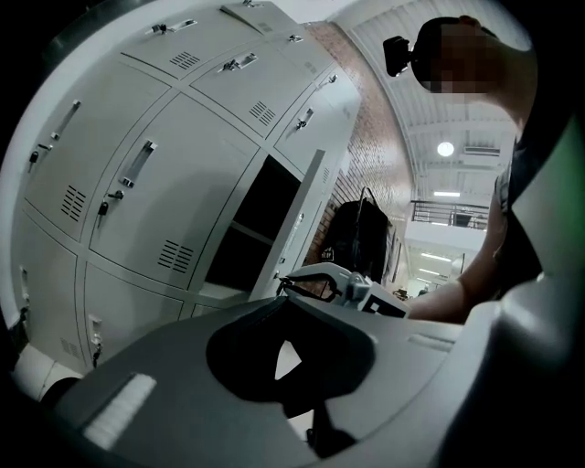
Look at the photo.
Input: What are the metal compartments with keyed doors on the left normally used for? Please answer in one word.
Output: Storage
Input: For point (284, 154) and the black bag at pixel (361, 239), which is farther from the camera? Reply in plain English.
Output: Comparing point (284, 154) with the black bag at pixel (361, 239), the object at greater depth is the black bag at pixel (361, 239).
Input: Which object has the greater depth, point (185, 132) or point (350, 196)? Reply in plain English.
Output: When point (185, 132) and point (350, 196) are compared by camera distance, the farther is point (350, 196).
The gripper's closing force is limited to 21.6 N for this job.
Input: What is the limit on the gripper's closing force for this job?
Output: 21.6 N
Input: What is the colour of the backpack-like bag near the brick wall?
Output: The bag is black.
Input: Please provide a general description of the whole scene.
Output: A wide-angle view shows a bank of grey lockers with keys in their locks, one of which stands open. A person with a pixelated face leans in from the right, and a black bag is visible near a brick wall. Behind them is a bright interior with a white ceiling, lights and an upper-level railing.
